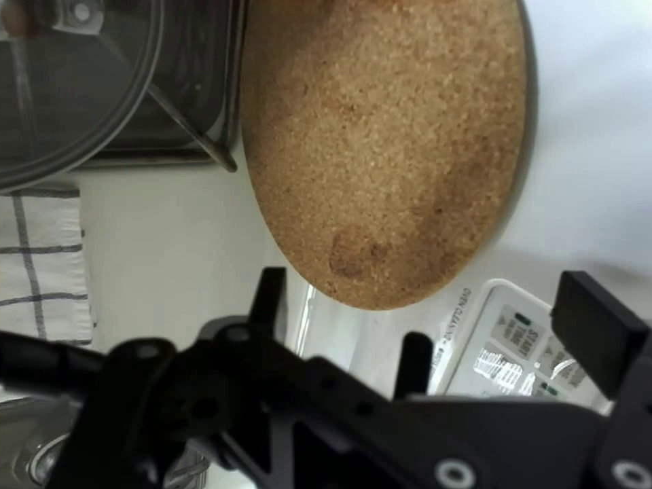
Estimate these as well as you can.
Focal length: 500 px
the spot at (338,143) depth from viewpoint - 23.1 centimetres
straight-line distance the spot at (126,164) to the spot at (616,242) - 25.3 centimetres
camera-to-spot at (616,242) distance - 15.8 centimetres
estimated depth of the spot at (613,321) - 12.9 centimetres
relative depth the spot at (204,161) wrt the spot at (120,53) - 8.8 centimetres
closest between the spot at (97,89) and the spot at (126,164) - The spot at (97,89)
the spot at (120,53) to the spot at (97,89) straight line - 2.0 centimetres
